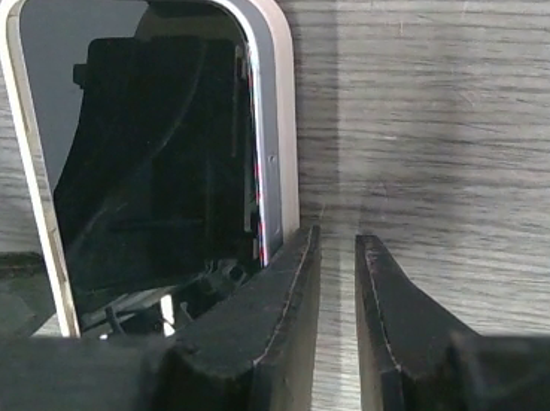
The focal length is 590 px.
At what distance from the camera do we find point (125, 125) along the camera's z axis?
14.4 centimetres

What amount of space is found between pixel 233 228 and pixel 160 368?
102 millimetres

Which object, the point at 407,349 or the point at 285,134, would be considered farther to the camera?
the point at 285,134

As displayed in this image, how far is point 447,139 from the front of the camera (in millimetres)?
130

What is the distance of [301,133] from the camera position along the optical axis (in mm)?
143

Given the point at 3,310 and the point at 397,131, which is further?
the point at 3,310

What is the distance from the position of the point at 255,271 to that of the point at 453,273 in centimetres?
4.9

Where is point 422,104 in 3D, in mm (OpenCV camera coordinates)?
(33, -23, 129)

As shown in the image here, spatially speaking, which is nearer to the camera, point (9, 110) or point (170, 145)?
point (170, 145)

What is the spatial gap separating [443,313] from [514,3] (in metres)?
0.067

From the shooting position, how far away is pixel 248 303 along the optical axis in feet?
0.322

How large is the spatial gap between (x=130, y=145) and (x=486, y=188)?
0.086m

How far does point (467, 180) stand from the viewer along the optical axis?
0.132 meters

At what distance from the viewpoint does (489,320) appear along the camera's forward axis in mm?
145

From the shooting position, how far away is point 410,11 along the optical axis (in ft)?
0.400

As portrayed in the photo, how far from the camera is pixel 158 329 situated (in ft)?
0.546

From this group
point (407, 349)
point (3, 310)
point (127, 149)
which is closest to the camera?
point (407, 349)

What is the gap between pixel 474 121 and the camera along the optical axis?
4.96 inches

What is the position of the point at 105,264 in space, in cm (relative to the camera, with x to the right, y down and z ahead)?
(-4.5, 1.6, 16.5)

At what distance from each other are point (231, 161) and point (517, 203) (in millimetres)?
67

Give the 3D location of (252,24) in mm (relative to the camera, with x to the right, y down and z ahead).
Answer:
(-5, -38, 121)

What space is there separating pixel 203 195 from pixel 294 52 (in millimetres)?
40

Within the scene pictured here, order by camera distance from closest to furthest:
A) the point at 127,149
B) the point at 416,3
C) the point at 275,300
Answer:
the point at 275,300 → the point at 416,3 → the point at 127,149
